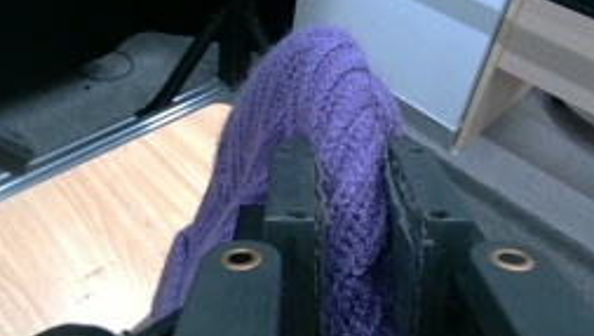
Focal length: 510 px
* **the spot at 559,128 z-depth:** 1.71 m
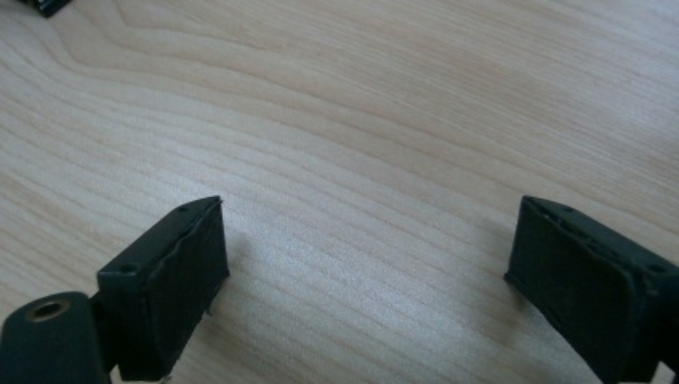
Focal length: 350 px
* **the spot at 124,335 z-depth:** 0.06 m
